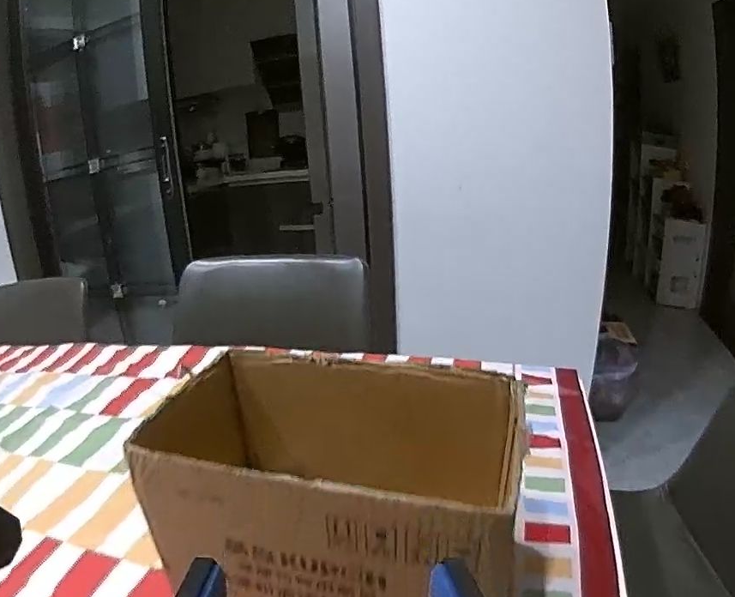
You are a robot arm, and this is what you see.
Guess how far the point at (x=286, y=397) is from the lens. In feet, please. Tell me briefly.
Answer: It's 1.4 ft away.
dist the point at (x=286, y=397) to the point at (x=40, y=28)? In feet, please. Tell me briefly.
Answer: Looks like 6.8 ft.
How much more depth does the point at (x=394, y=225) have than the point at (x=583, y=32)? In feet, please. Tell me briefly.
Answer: The point at (x=394, y=225) sits 1.0 ft further back.
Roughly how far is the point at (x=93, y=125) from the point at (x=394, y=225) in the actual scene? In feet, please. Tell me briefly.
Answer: About 3.9 ft, straight-line.
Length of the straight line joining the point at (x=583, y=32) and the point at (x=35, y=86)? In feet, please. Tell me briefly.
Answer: My estimate is 6.3 ft.
